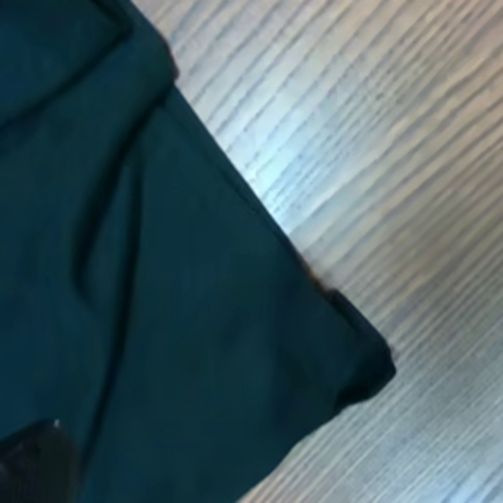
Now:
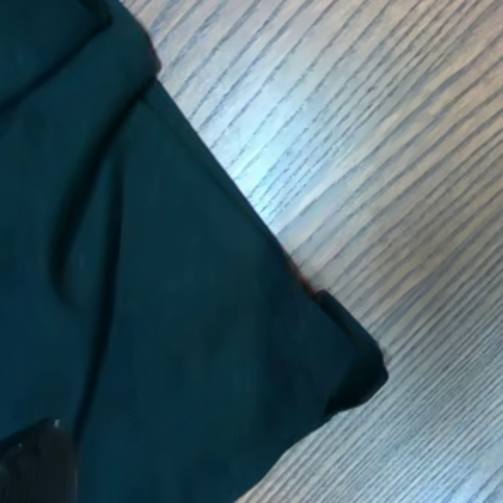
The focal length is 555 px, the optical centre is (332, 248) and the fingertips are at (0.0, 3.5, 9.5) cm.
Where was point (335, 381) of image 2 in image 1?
[344, 376]
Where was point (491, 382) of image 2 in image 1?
[496, 379]
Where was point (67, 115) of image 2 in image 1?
[89, 120]
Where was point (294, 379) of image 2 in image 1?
[304, 375]
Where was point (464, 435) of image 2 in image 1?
[469, 430]
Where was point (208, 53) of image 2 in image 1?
[225, 61]
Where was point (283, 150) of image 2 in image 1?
[296, 154]
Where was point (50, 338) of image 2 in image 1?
[70, 335]
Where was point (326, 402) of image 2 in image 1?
[336, 397]
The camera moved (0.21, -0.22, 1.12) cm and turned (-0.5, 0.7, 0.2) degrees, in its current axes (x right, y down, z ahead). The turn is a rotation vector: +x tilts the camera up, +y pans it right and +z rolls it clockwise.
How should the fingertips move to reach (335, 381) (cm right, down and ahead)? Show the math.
In image 1: (344, 376)
Lens distortion: small, but there's too little parallax to triangulate reliably
Depth ~ 28.7 cm
Right of the camera = (x - centre x) * depth / focal length = (335 - 332) * 28.7 / 555 = 0.2 cm
Down from the camera = (y - centre y) * depth / focal length = (381 - 248) * 28.7 / 555 = 6.9 cm
From the fingertips = (right, down, depth) - fingertips = (0.2, 6.9, 28.7) - (0.0, 3.5, 9.5) = (0.2, 3.4, 19.2) cm
Is that point where the fingertips would close? no
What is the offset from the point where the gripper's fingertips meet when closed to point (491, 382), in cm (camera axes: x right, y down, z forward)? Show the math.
In image 1: (496, 379)
Lens distortion: small
With the camera's turn undone = (496, 379) rotated by (0.5, -0.7, -0.2) degrees = (489, 373)
Disparity in y = 373 - 382 = -9 px, too small to triangulate
Depth ~ 28.8 cm
Right of the camera = (x - centre x) * depth / focal length = (491 - 332) * 28.8 / 555 = 8.3 cm
Down from the camera = (y - centre y) * depth / focal length = (382 - 248) * 28.8 / 555 = 7.0 cm
From the fingertips = (right, down, depth) - fingertips = (8.3, 7.0, 28.8) - (0.0, 3.5, 9.5) = (8.3, 3.5, 19.3) cm
Is that point where the fingertips would close? no
